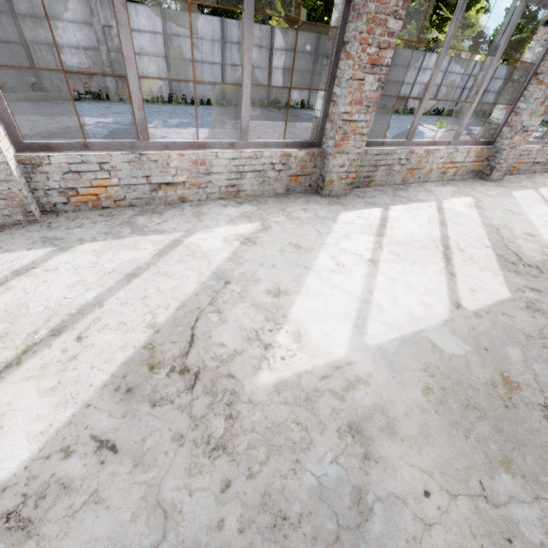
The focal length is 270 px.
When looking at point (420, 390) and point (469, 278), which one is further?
point (469, 278)

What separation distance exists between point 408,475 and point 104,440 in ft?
6.04

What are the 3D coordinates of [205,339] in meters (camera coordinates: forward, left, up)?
(2.24, 0.56, -0.54)

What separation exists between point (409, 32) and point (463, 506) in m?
29.1

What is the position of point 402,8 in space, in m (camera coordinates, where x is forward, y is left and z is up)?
(3.31, -1.55, 3.21)

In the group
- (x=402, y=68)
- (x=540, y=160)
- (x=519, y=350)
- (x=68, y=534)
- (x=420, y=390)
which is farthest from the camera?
(x=402, y=68)

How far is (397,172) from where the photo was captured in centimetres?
528

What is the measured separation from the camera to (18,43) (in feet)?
38.8

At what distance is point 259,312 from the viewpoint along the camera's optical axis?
8.30 ft

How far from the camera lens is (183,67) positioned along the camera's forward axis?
14.5 m

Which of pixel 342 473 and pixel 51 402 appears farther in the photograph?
pixel 51 402

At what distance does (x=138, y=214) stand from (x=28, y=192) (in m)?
1.12

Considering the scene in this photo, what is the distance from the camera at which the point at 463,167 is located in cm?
597

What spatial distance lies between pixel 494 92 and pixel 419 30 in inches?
397

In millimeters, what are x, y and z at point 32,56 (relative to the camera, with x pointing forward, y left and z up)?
(12227, 10756, 9686)

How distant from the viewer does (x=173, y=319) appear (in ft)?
7.73

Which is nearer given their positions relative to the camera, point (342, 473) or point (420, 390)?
point (342, 473)

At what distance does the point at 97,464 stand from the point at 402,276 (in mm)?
3149

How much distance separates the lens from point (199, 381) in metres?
1.97

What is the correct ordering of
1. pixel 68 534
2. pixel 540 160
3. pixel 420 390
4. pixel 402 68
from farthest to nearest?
pixel 402 68 → pixel 540 160 → pixel 420 390 → pixel 68 534

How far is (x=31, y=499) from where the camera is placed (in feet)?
4.59

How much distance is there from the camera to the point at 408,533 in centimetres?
146

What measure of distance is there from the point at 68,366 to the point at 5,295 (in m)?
1.05
